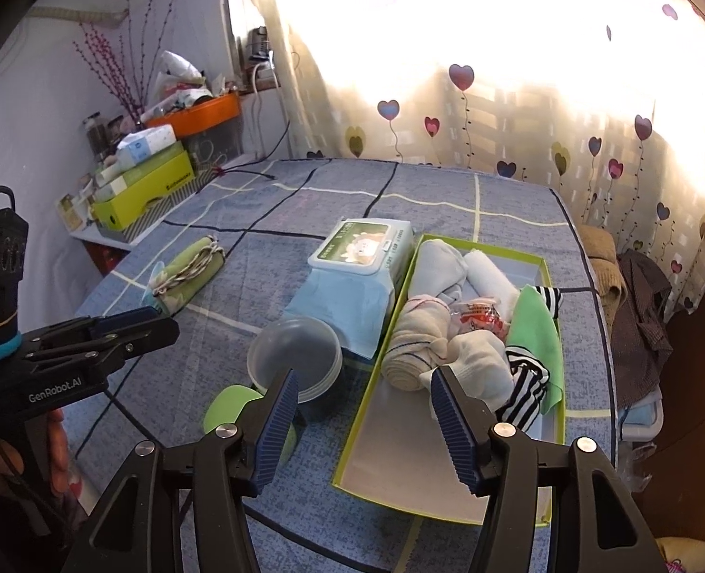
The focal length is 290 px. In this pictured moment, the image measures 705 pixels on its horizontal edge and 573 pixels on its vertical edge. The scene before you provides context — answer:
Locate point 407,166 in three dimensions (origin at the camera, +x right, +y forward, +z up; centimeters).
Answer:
(11.3, 56.5, 24.9)

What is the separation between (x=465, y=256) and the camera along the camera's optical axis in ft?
1.01

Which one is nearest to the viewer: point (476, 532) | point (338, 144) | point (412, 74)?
point (476, 532)

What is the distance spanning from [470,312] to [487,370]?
71mm

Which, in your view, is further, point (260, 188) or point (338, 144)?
point (338, 144)

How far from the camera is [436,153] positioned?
23.77 inches

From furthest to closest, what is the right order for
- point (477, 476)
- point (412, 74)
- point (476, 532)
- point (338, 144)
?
point (338, 144) > point (412, 74) > point (476, 532) > point (477, 476)

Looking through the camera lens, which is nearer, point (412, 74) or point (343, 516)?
point (343, 516)

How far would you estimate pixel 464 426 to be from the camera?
0.251 ft

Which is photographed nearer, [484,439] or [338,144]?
[484,439]

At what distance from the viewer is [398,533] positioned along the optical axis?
146 mm

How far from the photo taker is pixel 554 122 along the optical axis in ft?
1.46

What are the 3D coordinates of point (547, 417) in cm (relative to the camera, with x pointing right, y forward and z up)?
(15.8, 18.2, -10.5)

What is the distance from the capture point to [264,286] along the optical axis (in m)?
0.34

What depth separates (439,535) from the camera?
14.0cm

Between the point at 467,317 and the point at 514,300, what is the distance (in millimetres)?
60

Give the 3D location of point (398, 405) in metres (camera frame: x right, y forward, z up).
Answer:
(0.037, 0.218, -0.095)

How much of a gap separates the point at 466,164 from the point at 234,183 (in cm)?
54.7

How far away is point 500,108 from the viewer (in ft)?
1.54

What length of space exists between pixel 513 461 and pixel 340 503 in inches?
6.45

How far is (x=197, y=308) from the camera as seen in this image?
32.7cm

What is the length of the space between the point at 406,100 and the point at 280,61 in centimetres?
29.9

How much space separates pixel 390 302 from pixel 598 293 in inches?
10.51
